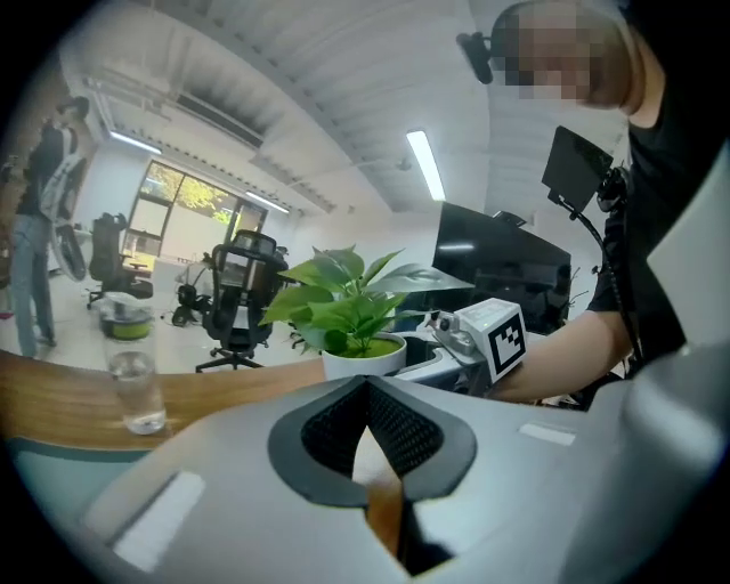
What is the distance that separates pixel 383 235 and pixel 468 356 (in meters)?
3.458

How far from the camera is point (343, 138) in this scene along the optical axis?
72.63 inches

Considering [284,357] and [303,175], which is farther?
[303,175]

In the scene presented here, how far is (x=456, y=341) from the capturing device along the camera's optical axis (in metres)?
0.184

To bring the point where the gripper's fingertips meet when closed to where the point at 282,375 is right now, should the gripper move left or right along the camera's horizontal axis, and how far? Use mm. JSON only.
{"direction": "left", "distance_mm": 210}

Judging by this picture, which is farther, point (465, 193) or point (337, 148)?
point (465, 193)

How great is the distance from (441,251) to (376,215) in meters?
2.876

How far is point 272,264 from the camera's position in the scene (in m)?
1.063

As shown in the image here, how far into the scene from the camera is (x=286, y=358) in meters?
1.805

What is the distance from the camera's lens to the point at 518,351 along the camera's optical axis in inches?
5.88

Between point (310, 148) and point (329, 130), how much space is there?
0.731 m

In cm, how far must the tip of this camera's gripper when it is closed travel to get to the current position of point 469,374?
11.7

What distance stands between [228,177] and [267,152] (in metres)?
1.832

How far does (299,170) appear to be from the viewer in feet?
9.341

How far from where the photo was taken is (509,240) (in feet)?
3.303

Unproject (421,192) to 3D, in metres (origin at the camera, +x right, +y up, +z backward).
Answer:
(1.025, 1.707, -2.720)

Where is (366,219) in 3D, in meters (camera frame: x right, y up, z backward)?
(0.075, 1.547, -3.683)

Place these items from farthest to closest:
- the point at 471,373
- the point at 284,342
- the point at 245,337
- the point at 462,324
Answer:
1. the point at 284,342
2. the point at 245,337
3. the point at 462,324
4. the point at 471,373

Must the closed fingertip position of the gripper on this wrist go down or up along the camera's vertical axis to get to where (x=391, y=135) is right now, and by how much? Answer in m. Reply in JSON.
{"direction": "up", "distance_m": 1.939}

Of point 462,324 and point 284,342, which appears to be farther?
point 284,342

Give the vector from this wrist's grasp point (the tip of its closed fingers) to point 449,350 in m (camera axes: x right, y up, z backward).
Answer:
(0.093, -0.019, -0.073)

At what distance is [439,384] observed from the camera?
14.8 cm

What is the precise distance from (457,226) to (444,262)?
0.870ft

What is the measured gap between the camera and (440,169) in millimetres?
2008

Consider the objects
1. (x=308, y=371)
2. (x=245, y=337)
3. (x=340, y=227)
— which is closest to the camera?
(x=308, y=371)

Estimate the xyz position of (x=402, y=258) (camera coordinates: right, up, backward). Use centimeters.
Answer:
(72.2, 56.8, -313.5)

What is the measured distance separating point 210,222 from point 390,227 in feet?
14.529
